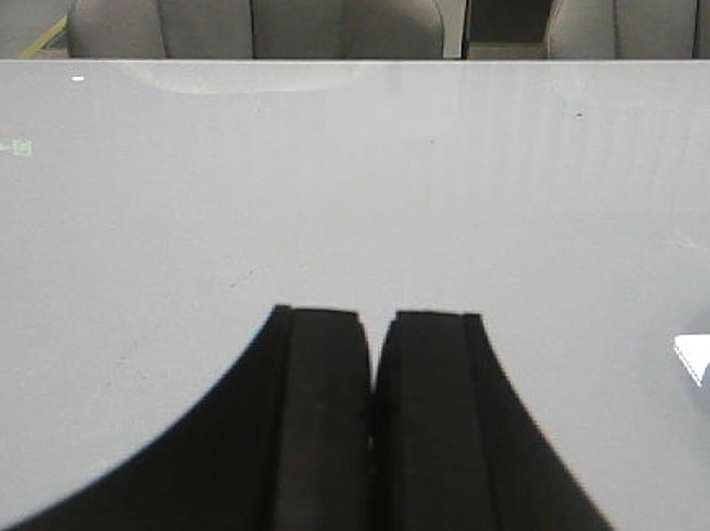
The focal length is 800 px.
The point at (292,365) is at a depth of 10 cm.
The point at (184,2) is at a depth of 109 cm.
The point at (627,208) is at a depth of 57 cm.
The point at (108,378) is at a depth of 40 cm.
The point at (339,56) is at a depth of 114 cm.
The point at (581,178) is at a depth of 62 cm.
